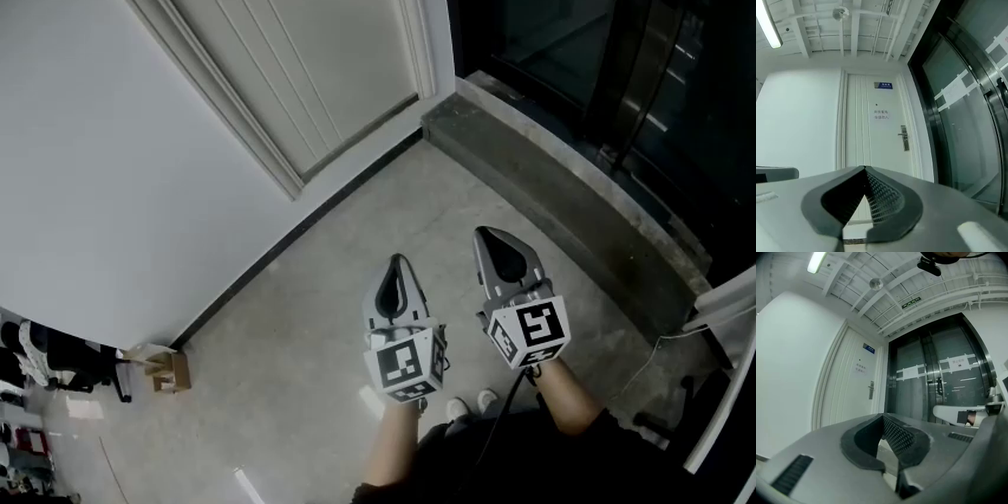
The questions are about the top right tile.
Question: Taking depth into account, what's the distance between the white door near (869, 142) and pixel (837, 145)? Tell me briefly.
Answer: Just about 1.3 feet.

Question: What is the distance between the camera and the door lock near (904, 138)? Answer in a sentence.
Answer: I'd estimate 4.4 feet.

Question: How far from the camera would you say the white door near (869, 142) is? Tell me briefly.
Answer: Maybe 4.0 feet.

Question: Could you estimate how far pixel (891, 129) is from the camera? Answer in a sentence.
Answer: The camera is 4.4 feet from pixel (891, 129).

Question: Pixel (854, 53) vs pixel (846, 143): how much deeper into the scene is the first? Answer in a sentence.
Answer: Depth difference is 1.1 feet.

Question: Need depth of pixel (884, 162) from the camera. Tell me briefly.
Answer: Approximately 3.9 feet.

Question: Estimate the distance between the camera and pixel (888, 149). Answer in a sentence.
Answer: The depth is 4.1 feet.

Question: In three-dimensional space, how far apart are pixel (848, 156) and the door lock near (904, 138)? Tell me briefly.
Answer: Around 2.5 feet.

